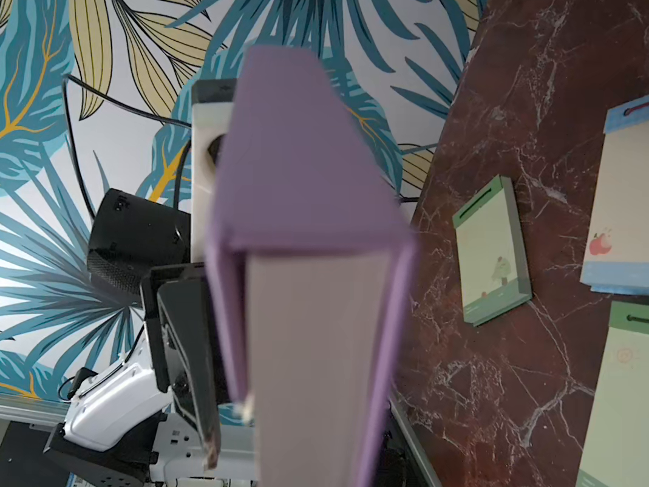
Is the spot at x=365, y=51 in excess of 10 inches from the lens? Yes
Using depth, how far is the spot at x=519, y=38 from the spot at x=602, y=164, in inches? Somewhere around 10.3 inches.
Is it the spot at x=602, y=164 or the spot at x=488, y=324 that's farther from the camera? The spot at x=488, y=324 sits farther back.
